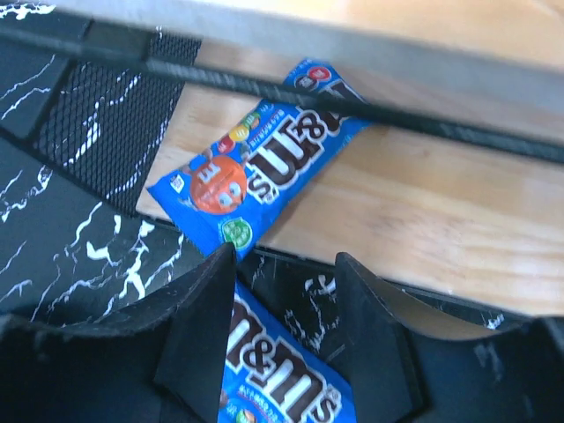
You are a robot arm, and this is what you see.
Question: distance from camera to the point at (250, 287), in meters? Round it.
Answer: Around 0.20 meters.

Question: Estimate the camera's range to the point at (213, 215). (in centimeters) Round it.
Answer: Around 18 centimeters.

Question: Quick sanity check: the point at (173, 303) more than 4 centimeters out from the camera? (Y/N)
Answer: Y.

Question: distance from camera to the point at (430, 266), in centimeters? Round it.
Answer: Around 19 centimeters.

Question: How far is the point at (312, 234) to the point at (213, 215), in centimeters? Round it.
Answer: Around 5 centimeters.

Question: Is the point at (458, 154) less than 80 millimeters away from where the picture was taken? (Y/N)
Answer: N.

